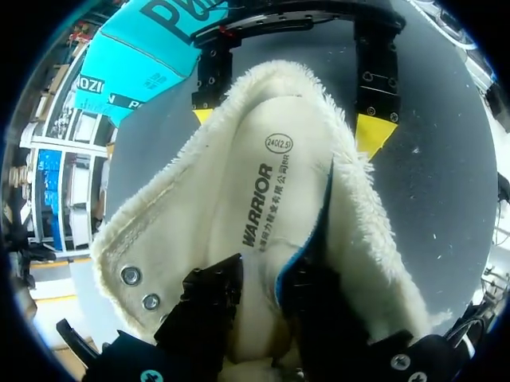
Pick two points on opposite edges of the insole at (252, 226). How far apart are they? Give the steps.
Actual size: about 5.8 cm
Endpoints: (212, 219), (309, 236)
Size in pixels = sqrt((309 - 212)^2 + (236 - 219)^2) = 98 px
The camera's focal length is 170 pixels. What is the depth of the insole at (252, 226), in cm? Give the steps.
Depth = focal length * actual size / size in pixels = 170 * 5.8 / 98 = 10.1 cm
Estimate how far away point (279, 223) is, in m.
0.094
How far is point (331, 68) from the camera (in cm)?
9.8
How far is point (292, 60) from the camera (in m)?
0.112
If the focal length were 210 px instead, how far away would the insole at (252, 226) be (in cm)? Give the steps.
Depth = focal length * actual size / size in pixels = 210 * 5.8 / 98 = 12.4 cm
